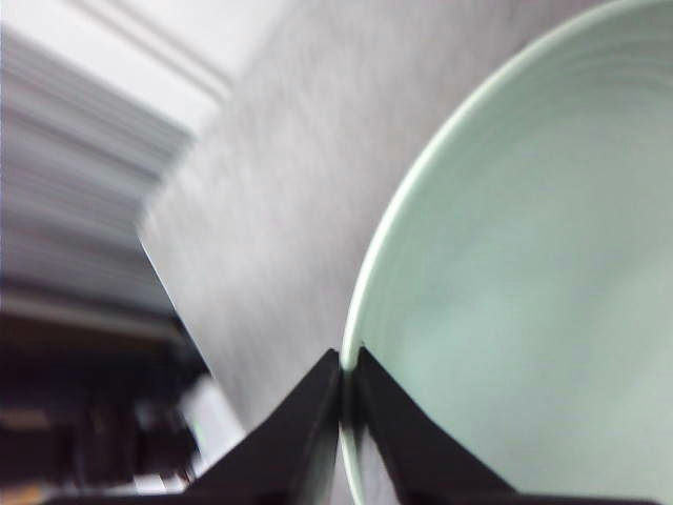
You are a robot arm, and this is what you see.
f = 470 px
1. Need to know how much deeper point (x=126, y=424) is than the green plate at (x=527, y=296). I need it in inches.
12.3
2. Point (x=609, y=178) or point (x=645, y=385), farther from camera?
point (x=645, y=385)
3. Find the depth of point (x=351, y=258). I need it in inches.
18.7
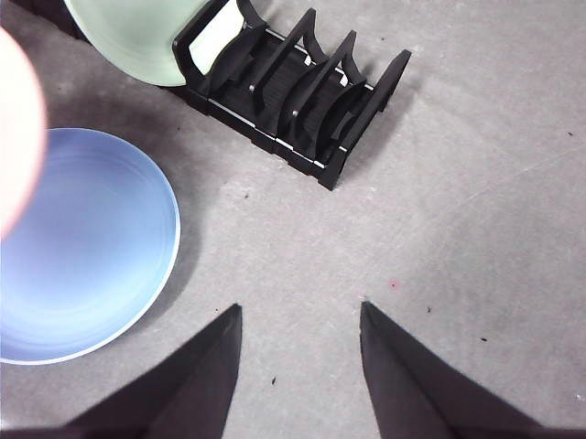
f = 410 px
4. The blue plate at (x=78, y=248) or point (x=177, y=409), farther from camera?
blue plate at (x=78, y=248)
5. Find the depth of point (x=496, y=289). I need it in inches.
14.9
